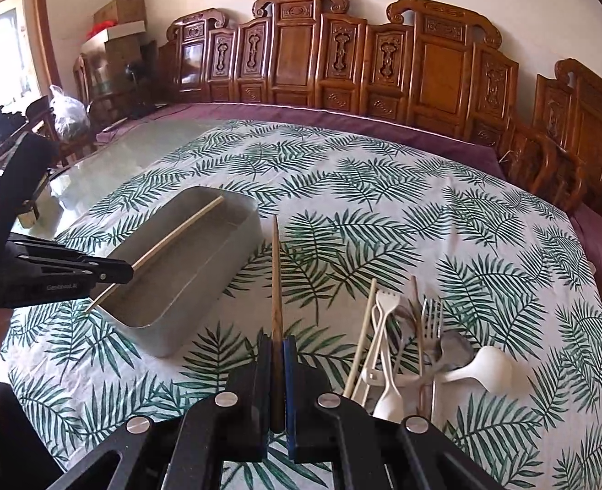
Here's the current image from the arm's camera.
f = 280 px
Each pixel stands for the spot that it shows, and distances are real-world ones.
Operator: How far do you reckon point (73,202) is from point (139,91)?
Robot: 143.9 centimeters.
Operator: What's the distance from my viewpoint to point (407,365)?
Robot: 23.2 centimeters.
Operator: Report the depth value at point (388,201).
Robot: 43.2 centimeters.
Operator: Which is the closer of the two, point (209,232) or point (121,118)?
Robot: Point (209,232).
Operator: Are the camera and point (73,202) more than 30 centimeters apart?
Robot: Yes.
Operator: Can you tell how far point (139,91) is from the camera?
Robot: 143.8 centimeters.
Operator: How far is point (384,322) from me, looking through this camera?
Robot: 25.0 centimeters.
